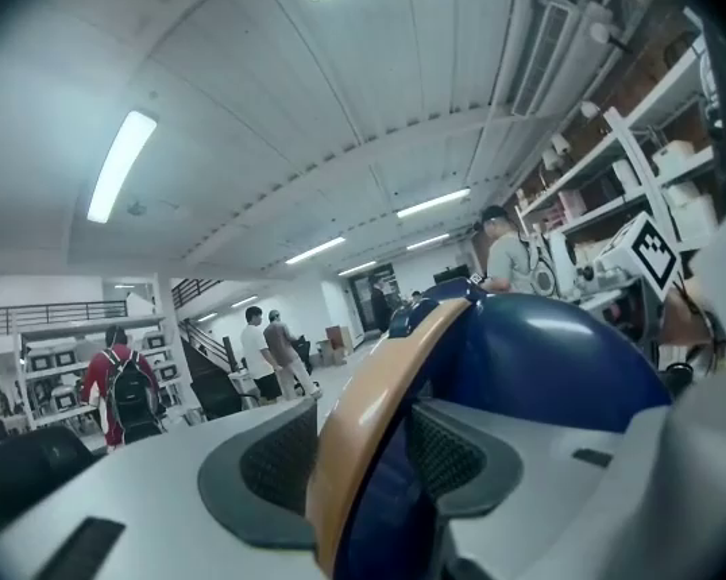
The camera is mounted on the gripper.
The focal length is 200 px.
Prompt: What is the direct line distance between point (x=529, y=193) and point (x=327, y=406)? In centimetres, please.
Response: 415.2 centimetres.

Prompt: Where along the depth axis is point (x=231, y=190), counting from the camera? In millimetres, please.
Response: 1921 millimetres.

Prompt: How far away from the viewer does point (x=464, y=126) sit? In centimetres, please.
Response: 172.7 centimetres.

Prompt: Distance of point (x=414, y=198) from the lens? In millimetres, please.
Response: 3550 millimetres.

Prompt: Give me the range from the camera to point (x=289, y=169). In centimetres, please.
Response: 197.2 centimetres.

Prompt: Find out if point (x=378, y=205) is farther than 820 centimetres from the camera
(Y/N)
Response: N.

